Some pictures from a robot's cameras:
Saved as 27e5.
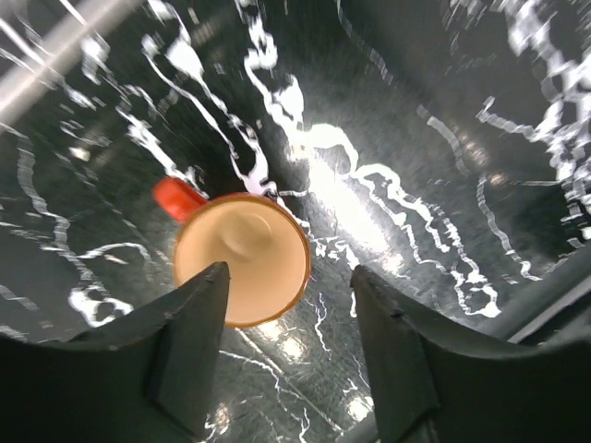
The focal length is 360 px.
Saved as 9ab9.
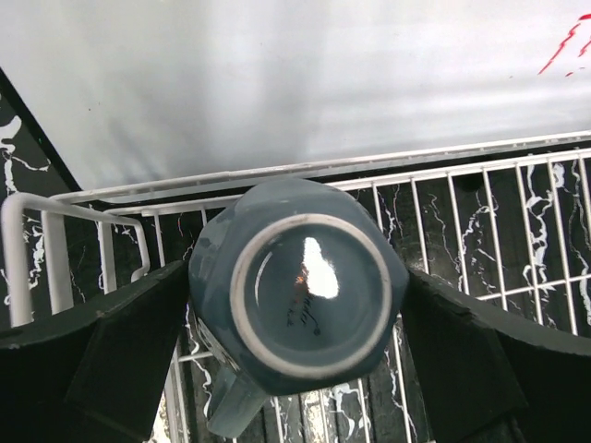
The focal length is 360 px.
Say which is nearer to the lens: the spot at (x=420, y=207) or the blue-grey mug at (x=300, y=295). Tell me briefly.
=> Should be the blue-grey mug at (x=300, y=295).
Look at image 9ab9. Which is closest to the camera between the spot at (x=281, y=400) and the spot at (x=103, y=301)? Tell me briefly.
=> the spot at (x=103, y=301)
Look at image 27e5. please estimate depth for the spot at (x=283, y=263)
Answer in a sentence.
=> It's about 17.0 centimeters away.
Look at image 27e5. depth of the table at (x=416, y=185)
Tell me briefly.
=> Around 22.4 centimeters.
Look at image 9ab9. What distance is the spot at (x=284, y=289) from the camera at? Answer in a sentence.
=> That's 9.7 centimeters.
